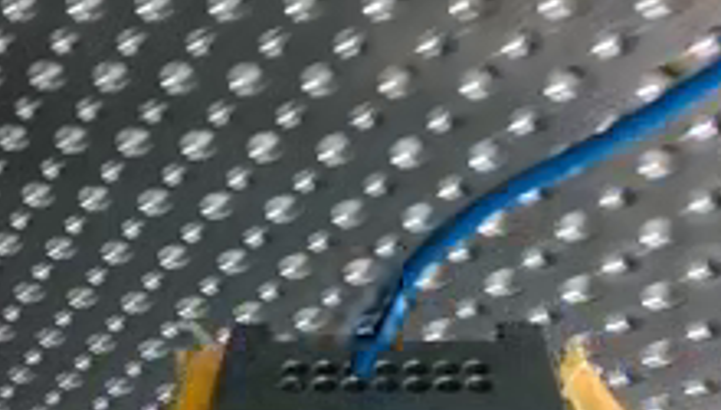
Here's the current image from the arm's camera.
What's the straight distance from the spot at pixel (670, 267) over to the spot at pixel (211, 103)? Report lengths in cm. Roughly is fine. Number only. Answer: 12
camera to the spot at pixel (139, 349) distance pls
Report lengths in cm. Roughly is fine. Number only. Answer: 33
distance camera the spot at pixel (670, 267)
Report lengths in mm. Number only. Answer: 243
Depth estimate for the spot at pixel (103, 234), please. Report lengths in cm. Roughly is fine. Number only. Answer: 30
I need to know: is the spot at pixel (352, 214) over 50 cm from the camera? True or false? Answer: False
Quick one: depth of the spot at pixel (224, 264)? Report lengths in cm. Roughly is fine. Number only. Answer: 29
